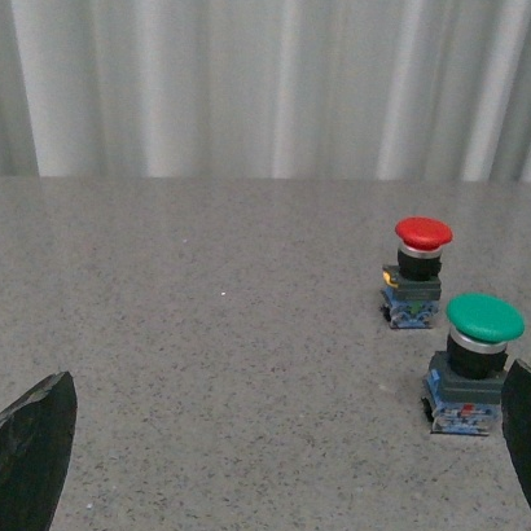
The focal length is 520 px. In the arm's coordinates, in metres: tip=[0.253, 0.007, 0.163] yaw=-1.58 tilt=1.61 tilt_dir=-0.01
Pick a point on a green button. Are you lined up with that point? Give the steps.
Green button: at (473, 361)
Spot straight below the gripper: below the picture
Error right in the picture: about 0.119 m
Error up in the picture: about 0.137 m
Picture right, in the arm's axes = (cos(yaw), sin(yaw)) = (cos(-1.58), sin(-1.58)) = (-0.009, -1.000)
Picture up, in the arm's axes = (-sin(yaw), cos(yaw)) = (1.000, -0.009)
Move = error right * picture right + error up * picture up = 0.119 * (-0.009, -1.000) + 0.137 * (1.000, -0.009) = (0.136, -0.120) m
Goal = tip + move = (0.253, 0.007) + (0.136, -0.120) = (0.389, -0.113) m
Distance to move = sqrt(0.136^2 + (-0.120)^2) = 0.181 m
Lined up (within 0.02 m)? 0.181 >= 0.02, so no
